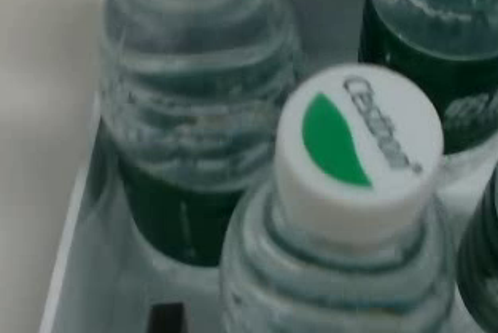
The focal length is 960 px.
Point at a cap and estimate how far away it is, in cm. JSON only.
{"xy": [360, 134], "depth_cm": 18.1}
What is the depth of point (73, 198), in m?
0.303
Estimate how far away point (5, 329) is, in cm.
36.4
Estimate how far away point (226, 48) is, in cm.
23.8
